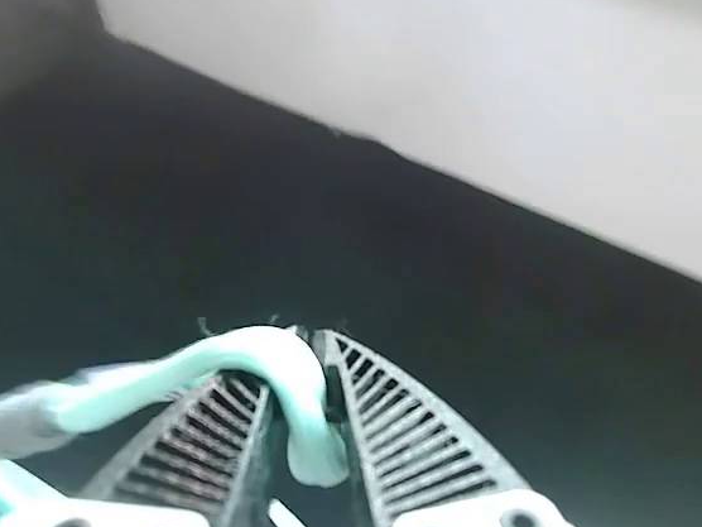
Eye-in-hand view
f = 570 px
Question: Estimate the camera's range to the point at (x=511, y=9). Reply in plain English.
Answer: From where the picture was taken, the point at (x=511, y=9) is about 46.1 centimetres away.

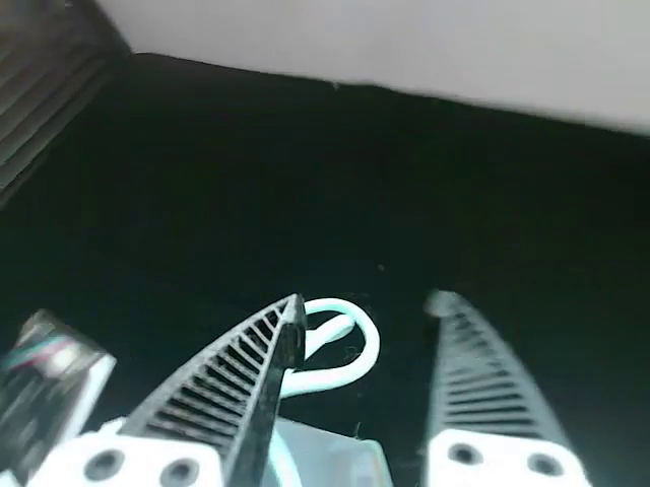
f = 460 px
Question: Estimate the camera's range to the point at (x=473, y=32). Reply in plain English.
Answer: From where the picture was taken, the point at (x=473, y=32) is about 40.8 centimetres away.

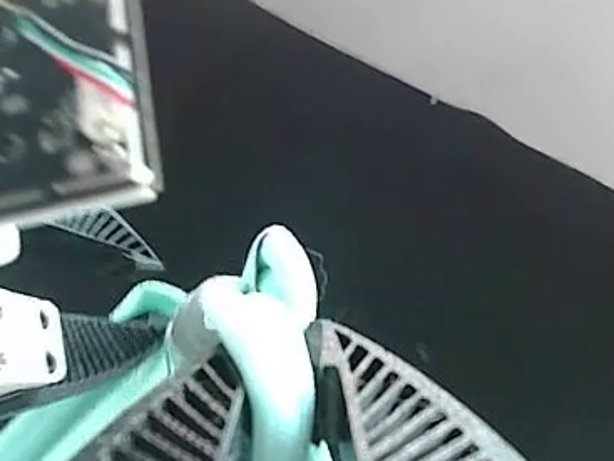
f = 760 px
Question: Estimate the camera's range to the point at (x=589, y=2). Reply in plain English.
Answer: From where the picture was taken, the point at (x=589, y=2) is about 50.9 centimetres away.

